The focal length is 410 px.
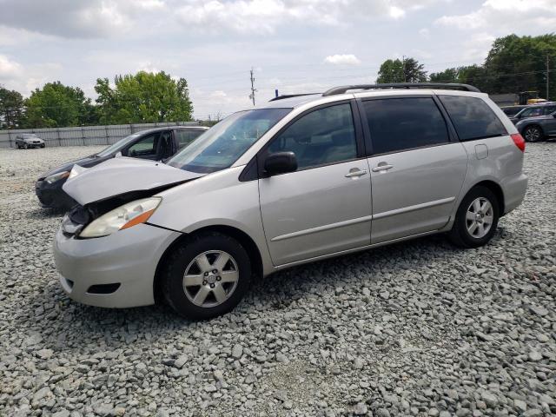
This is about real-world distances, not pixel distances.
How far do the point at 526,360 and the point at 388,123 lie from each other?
7.79ft

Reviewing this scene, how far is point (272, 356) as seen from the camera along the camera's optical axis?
2.91m

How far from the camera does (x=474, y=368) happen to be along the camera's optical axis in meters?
2.65

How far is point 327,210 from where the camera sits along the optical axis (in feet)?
12.0

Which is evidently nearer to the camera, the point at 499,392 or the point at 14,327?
the point at 499,392

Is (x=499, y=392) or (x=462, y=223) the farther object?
(x=462, y=223)

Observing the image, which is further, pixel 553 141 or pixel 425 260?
pixel 553 141

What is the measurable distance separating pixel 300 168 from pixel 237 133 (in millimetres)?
785

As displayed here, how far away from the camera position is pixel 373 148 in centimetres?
396

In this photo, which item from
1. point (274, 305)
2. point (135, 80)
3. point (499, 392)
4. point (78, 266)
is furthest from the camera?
point (135, 80)

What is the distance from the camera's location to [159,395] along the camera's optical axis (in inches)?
101

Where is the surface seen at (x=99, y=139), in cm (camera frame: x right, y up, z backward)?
(-1925, 745, -4469)

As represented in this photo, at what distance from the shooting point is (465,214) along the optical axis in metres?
4.52

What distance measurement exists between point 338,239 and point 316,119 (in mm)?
1114

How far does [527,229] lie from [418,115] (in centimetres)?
227

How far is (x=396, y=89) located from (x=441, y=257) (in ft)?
6.15

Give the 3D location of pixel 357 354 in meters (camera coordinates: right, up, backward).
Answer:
(0.55, -1.01, -2.86)

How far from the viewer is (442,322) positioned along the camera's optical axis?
3.22 meters

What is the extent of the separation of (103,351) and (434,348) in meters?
2.38

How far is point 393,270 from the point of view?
13.8 ft

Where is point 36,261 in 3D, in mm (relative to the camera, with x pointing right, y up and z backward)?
(-2925, -636, -5012)

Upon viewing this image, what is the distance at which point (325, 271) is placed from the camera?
4.25 metres

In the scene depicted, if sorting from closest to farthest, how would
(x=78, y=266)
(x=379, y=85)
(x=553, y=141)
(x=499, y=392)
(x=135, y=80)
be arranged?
(x=499, y=392)
(x=78, y=266)
(x=379, y=85)
(x=553, y=141)
(x=135, y=80)
